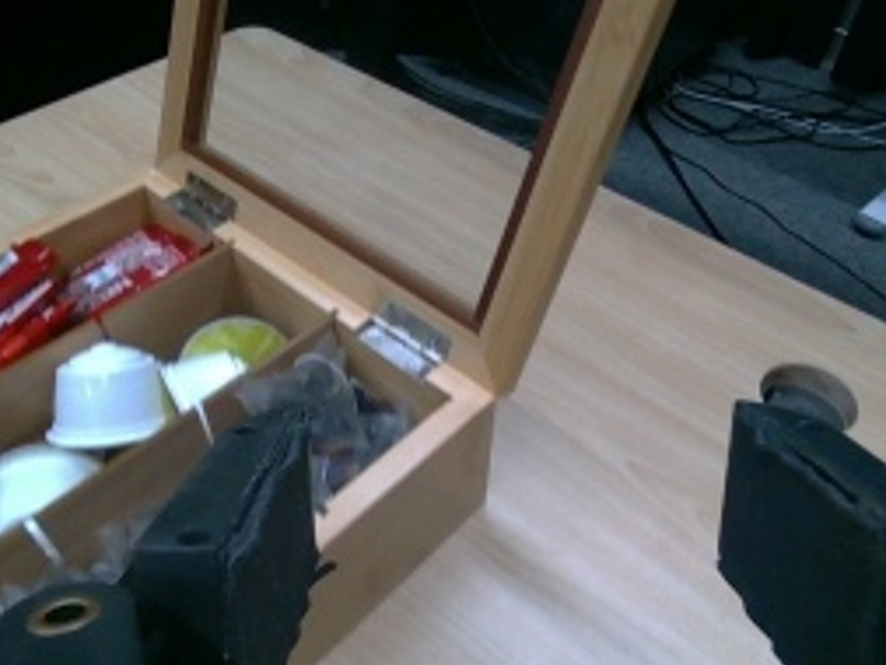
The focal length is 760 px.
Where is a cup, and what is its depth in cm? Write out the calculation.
Pixel: (113, 407)
Endpoints: (108, 344), (108, 446)
Apparent span = 446 - 344 = 102 px
True span ≈ 4.2 cm
Depth = focal length · true span / apparent span = 760 · 4.2 / 102 = 31.3 cm
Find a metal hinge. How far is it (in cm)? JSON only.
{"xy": [407, 341], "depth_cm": 31.1}
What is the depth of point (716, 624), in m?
0.32
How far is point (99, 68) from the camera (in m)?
1.50
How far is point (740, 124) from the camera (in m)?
1.83
